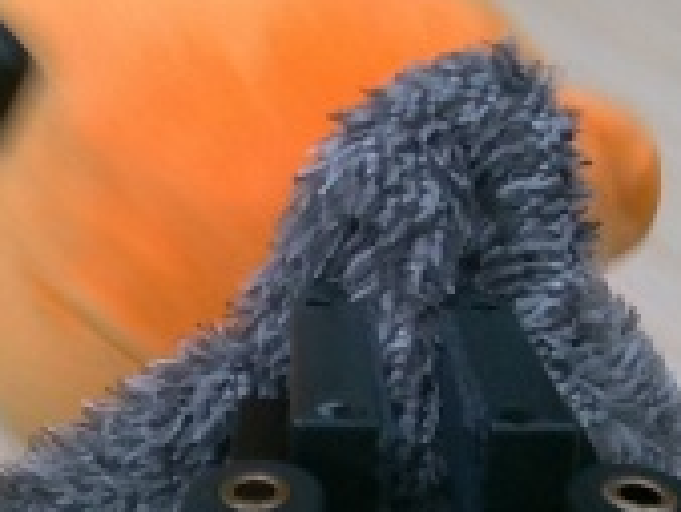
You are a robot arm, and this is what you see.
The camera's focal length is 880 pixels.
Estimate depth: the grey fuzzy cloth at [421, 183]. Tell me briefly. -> Roughly 10.5 cm.
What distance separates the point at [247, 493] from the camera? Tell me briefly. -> It's 6.7 cm away.
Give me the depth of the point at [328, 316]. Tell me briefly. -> 9.1 cm or so.
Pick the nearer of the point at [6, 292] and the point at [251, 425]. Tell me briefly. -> The closer one is the point at [251, 425].
